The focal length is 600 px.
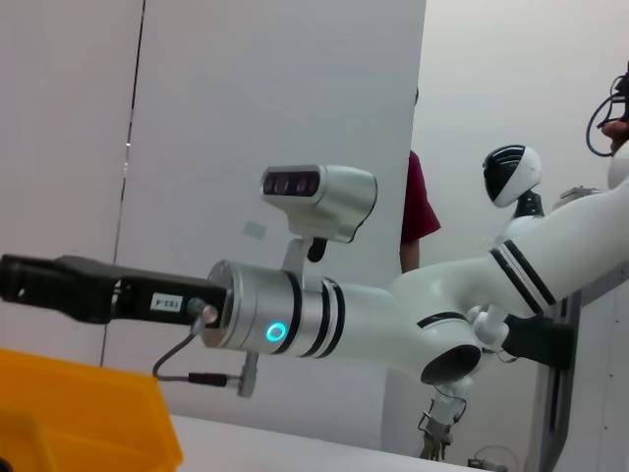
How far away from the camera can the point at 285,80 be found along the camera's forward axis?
852 mm

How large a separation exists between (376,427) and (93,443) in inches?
16.58

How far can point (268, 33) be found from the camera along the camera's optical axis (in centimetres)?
85.7

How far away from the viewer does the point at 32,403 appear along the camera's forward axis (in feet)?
1.710

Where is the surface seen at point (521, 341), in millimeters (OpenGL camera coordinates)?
(705, -341, -1992)

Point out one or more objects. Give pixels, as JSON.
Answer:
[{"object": "small white tag", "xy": [168, 302]}]

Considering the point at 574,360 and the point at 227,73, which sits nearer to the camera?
the point at 227,73

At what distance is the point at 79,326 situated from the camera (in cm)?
79.3

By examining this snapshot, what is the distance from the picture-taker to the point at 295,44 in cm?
85.4

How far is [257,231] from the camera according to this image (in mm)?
840

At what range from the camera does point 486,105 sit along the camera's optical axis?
92.08 inches

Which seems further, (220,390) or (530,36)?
(530,36)

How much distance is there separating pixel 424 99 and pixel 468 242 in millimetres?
586

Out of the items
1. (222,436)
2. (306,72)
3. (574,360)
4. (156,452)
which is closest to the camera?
(156,452)

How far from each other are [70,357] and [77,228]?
0.549 feet

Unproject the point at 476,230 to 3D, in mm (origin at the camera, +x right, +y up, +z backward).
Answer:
(648, 31, -2315)

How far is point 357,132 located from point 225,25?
245mm

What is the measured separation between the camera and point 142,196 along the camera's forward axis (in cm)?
85.5
